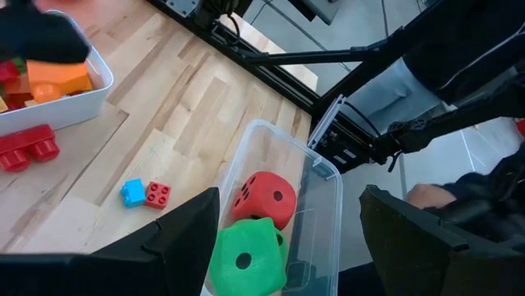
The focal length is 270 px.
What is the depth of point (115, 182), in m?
0.39
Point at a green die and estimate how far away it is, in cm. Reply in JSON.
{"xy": [247, 266], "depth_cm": 28.8}
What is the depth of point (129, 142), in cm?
42.3
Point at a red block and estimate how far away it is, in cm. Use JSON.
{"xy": [157, 193], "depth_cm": 39.4}
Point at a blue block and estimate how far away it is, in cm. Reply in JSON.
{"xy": [132, 191], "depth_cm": 36.4}
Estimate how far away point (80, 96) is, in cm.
34.3
